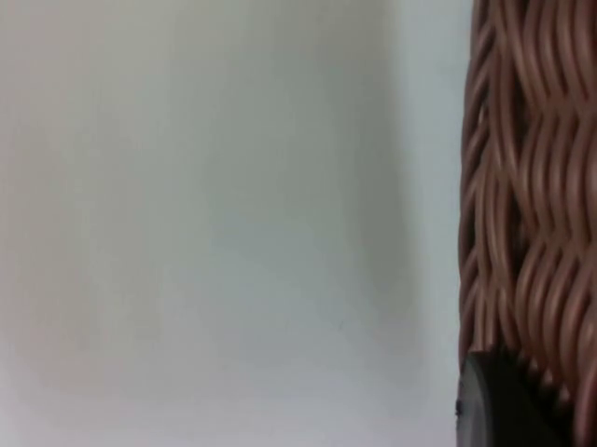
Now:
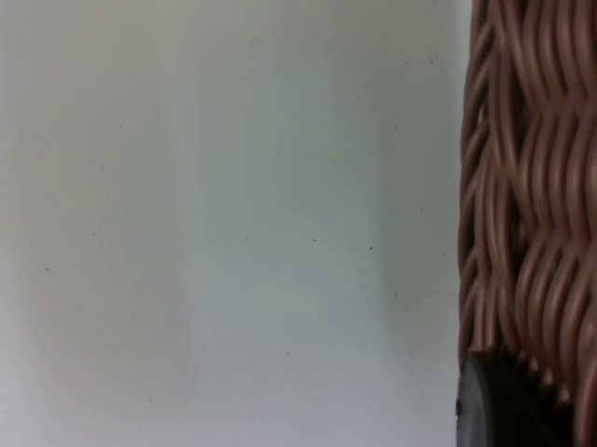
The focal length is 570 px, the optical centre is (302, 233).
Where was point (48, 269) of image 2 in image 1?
[42, 382]
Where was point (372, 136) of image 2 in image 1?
[333, 224]
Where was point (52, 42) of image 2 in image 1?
[36, 179]
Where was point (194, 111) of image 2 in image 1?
[167, 223]
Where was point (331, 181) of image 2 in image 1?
[298, 269]
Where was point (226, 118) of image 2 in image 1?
[196, 226]
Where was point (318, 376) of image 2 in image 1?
out of view
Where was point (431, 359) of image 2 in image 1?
[407, 425]
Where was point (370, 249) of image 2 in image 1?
[340, 327]
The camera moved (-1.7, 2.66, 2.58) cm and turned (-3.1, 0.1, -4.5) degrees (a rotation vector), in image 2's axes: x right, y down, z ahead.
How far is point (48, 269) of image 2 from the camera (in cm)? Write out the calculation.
Same point in image 1: (42, 382)
Lens distortion: small
Corrected for the turn = (42, 382) rotated by (3.1, -0.1, 4.5) degrees = (34, 329)
Disparity in y = 329 - 269 = 60 px
Pixels from centre = 329 - 233 = 96 px
Depth = (focal length × move down - pixels from centre × move ahead) / disparity = (570 × 2.66 - 96 × 2.58) / 60 = (1516.2 - 247.68) / 60 = 1268.52 / 60 = 21.1 cm
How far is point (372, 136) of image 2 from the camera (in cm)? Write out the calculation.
Same point in image 1: (333, 224)
Lens distortion: small
Corrected for the turn = (333, 224) rotated by (3.1, -0.1, 4.5) degrees = (334, 196)
Disparity in y = 196 - 136 = 60 px
Pixels from centre = 196 - 233 = -37 px
Depth = (focal length × move down - pixels from centre × move ahead) / disparity = (570 × 2.66 - (-37) × 2.58) / 60 = (1516.2 - (-95.46)) / 60 = 1611.66 / 60 = 26.9 cm
